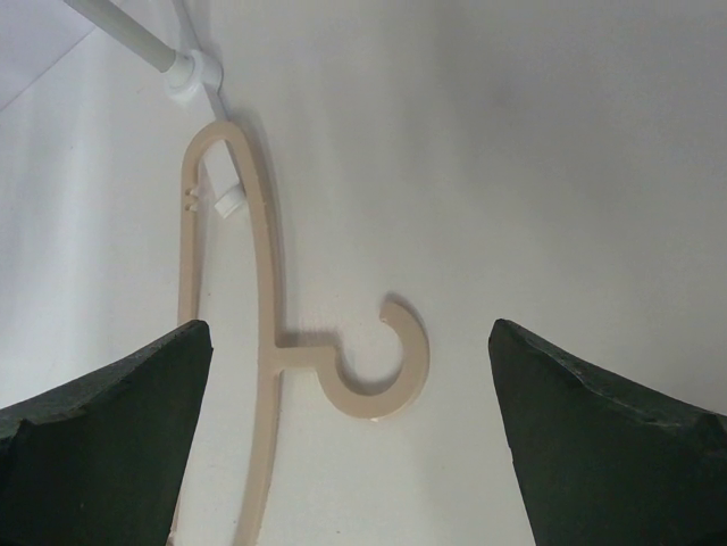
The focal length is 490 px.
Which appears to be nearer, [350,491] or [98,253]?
[350,491]

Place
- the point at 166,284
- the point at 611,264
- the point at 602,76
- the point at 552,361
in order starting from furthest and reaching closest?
the point at 166,284, the point at 602,76, the point at 611,264, the point at 552,361

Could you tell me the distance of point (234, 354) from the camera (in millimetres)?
388

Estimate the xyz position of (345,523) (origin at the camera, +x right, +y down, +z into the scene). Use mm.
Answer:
(-11, 159, 308)

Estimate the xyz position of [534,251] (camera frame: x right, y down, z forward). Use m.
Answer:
(0.101, -0.012, 0.292)

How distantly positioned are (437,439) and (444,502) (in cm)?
3.4

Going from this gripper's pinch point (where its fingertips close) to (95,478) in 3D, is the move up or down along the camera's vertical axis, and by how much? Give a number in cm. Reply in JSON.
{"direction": "down", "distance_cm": 1.8}

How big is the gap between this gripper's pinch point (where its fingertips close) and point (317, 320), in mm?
211

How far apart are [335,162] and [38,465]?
341 mm

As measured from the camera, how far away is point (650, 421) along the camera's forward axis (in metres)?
0.07

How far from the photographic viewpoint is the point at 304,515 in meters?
0.32

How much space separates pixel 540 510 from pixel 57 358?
1.811ft

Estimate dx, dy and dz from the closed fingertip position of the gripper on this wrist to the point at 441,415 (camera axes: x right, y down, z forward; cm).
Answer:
(5.1, 6.9, 14.6)

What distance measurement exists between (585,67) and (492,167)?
8.2 centimetres

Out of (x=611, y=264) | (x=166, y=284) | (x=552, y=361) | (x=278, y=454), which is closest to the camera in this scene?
(x=552, y=361)

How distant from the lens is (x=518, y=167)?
31.1 cm

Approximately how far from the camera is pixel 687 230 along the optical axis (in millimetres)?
256

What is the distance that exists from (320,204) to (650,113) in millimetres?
226

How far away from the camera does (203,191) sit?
0.46 m

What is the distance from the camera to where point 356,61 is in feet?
1.32

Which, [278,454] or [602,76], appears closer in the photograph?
[602,76]

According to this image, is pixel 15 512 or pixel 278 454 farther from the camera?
pixel 278 454

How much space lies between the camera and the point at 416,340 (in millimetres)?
313

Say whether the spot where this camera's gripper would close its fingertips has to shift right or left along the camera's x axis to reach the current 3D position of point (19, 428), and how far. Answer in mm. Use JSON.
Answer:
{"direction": "left", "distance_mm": 45}

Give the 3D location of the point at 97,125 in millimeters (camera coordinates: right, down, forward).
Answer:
(-332, -183, 599)

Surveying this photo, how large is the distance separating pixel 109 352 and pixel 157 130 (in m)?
0.24

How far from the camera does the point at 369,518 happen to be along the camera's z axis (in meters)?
0.30
